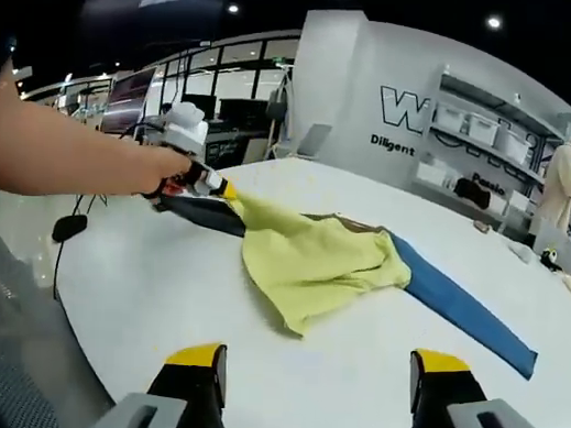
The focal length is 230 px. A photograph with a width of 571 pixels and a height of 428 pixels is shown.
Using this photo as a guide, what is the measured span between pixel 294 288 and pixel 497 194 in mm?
2845

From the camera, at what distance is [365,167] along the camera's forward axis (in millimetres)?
2604

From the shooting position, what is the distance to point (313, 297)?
280 mm

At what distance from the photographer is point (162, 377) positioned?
59 millimetres

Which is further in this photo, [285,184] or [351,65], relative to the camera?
[351,65]

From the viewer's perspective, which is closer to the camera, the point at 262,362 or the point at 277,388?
the point at 277,388

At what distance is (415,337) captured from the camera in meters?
0.240

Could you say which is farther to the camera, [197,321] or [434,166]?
[434,166]

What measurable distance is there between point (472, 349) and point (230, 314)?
34.6 centimetres

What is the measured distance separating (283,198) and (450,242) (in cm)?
50.2

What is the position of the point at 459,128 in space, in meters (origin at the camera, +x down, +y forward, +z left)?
(-0.829, 1.534, -1.481)

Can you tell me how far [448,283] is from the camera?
356 mm

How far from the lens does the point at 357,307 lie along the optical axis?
0.288m

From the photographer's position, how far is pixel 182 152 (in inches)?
12.01

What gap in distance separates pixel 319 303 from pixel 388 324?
0.333 feet

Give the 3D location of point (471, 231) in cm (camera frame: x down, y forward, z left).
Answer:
(4.4, 68.9, -71.3)

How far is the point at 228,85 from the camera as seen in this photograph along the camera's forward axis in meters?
3.738

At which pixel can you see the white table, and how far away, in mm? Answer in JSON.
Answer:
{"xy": [342, 408], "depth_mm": 154}
